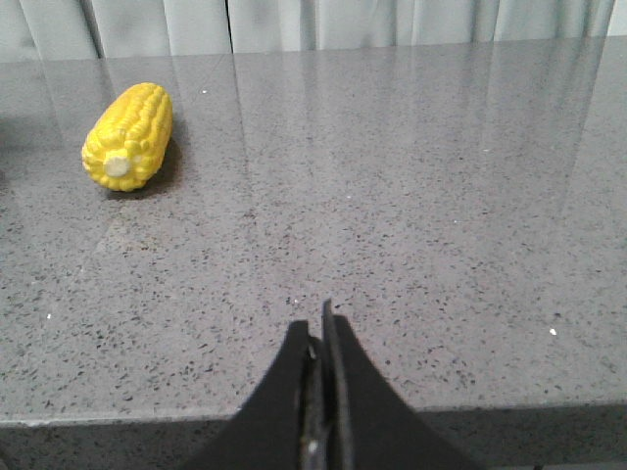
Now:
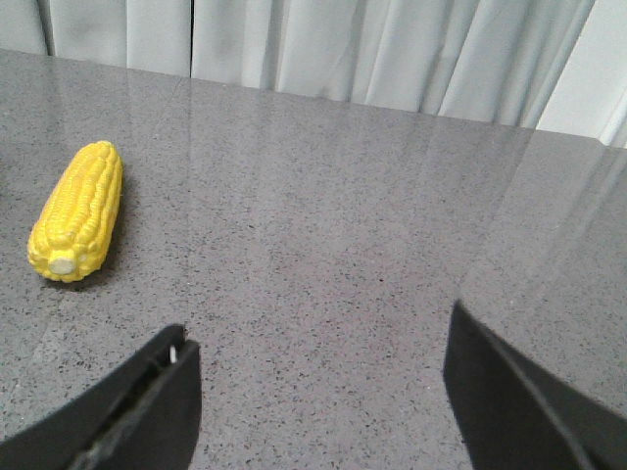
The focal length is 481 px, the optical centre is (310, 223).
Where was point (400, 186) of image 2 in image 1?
[465, 92]
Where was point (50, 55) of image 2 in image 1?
[100, 57]
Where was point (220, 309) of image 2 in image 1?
[286, 197]
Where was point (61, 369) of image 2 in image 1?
[125, 254]
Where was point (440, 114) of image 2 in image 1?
[495, 39]
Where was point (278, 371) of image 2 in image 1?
[358, 235]
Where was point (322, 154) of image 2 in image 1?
[374, 82]
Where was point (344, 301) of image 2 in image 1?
[422, 177]
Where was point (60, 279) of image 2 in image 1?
[119, 188]
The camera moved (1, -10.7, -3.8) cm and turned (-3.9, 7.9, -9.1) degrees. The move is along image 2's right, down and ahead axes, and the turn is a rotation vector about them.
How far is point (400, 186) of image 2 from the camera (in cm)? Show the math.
In image 1: (465, 92)
Lens distortion: small
Without the rotation = (465, 92) rotated by (3.9, -7.9, 9.1) degrees = (418, 83)
Shift in y = 83 - 186 = -103 px
Pixels from centre = 83 - 223 = -140 px
Depth = (focal length * move down - pixels from centre * move ahead) / shift = (481 * (-10.7) - (-140) * (-3.8)) / (-103) = (-5146.7 - 532) / (-103) = -5678.7 / (-103) = 55.1 cm
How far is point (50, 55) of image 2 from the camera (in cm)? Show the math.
In image 1: (100, 57)
Lens distortion: small
Without the rotation = (100, 57) rotated by (3.9, -7.9, 9.1) degrees = (43, -34)
Shift in y = -34 - 55 = -89 px
Pixels from centre = -34 - 223 = -257 px
Depth = (focal length * move down - pixels from centre * move ahead) / shift = (481 * (-10.7) - (-257) * (-3.8)) / (-89) = (-5146.7 - 976.6) / (-89) = -6123.3 / (-89) = 68.8 cm
